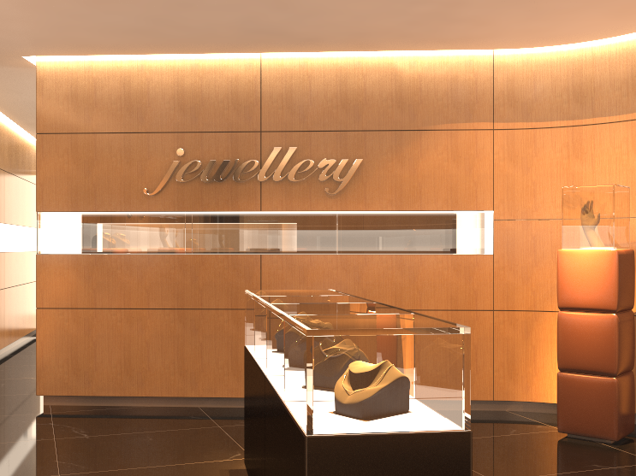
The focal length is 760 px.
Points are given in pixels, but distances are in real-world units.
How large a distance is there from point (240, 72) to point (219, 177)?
101cm

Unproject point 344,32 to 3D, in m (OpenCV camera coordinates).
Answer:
(0.22, -1.72, 6.37)

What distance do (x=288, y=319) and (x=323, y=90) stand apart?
4.34 metres

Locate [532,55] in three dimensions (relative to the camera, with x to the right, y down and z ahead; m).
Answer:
(1.95, -1.66, 7.05)

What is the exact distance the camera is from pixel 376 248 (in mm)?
7081

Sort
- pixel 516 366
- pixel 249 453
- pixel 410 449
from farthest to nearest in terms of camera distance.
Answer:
pixel 516 366, pixel 249 453, pixel 410 449

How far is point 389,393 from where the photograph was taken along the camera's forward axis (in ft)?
8.88

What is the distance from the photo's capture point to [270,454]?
3.61 meters

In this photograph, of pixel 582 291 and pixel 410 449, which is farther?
pixel 582 291

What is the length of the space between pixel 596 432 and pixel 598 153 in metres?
2.42

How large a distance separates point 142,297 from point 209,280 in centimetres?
65

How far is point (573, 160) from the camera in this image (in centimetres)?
691

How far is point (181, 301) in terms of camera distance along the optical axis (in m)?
7.07

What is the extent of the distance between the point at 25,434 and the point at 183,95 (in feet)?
10.9

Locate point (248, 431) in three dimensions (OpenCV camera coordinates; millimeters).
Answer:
(-439, 1224, 4771)

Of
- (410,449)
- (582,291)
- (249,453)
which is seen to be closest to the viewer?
(410,449)

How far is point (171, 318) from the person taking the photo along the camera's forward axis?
7.07 m

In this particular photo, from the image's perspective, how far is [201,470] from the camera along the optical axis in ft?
16.7

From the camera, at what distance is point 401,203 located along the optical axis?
7.08 m

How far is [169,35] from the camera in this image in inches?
252

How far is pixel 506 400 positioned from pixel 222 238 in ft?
9.90

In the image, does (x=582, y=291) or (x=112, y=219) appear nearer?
(x=582, y=291)

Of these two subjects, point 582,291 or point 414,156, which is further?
point 414,156
